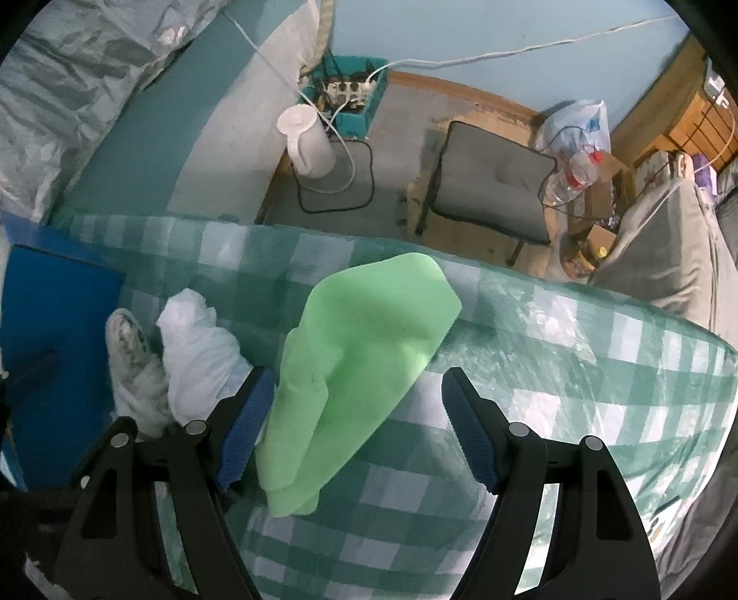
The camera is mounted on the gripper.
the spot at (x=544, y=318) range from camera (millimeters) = 133
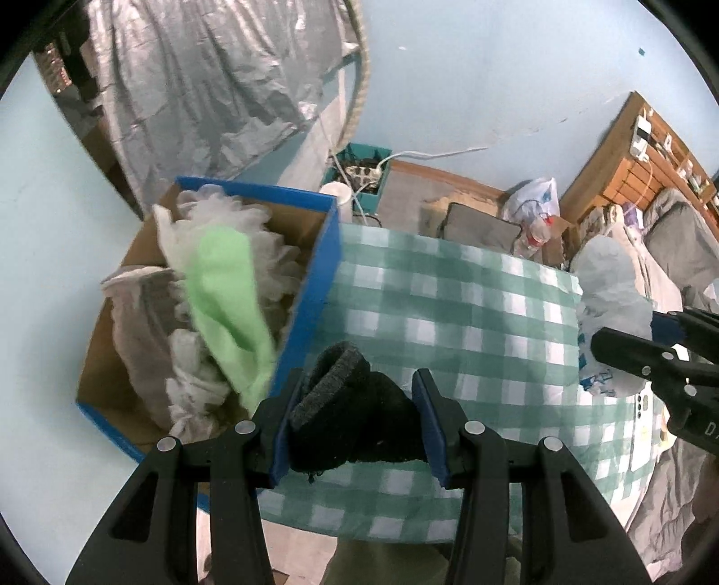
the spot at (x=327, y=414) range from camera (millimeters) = 85
